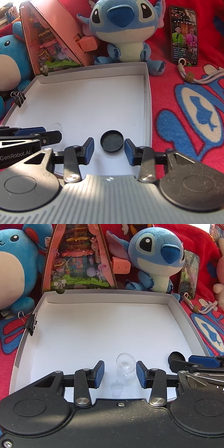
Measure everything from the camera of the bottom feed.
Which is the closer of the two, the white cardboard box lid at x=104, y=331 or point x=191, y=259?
white cardboard box lid at x=104, y=331
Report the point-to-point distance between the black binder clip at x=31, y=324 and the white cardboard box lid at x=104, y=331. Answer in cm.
12.8
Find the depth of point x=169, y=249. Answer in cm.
19.4
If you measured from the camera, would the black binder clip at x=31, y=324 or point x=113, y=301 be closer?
black binder clip at x=31, y=324
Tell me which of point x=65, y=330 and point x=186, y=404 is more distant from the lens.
point x=65, y=330
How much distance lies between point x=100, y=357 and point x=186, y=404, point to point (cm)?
15.4
